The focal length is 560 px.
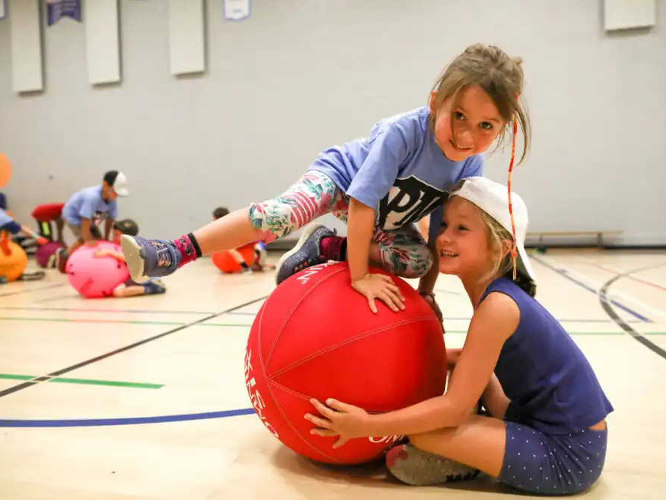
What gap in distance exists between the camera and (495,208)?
1503 mm

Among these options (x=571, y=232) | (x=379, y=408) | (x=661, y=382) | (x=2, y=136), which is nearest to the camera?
(x=379, y=408)

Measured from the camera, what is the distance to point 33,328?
363 cm

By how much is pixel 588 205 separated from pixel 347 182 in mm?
6995

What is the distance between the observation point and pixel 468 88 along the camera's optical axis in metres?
1.48

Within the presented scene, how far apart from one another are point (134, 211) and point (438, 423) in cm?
907

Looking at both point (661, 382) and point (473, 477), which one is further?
point (661, 382)

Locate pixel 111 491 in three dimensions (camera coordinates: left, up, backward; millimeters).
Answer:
(576, -629, -1471)

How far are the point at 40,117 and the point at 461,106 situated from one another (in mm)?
10455

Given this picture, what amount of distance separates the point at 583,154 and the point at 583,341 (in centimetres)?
586

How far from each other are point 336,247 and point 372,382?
2.27 ft

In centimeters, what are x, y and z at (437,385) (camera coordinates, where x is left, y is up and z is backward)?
(-29, -37, -154)

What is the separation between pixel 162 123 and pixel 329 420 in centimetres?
886

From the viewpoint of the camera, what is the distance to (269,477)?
1.54 m

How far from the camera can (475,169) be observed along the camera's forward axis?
193 centimetres

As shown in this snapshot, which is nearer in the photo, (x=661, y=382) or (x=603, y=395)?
(x=603, y=395)

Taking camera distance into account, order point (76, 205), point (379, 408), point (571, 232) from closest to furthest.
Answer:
point (379, 408), point (76, 205), point (571, 232)

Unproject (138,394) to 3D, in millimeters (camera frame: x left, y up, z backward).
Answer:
(778, -578, -2253)

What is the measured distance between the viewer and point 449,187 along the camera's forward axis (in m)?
1.86

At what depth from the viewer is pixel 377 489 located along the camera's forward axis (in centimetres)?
146

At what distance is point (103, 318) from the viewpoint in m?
3.95

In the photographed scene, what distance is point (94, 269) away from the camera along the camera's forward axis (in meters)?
4.85

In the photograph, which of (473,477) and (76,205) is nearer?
(473,477)
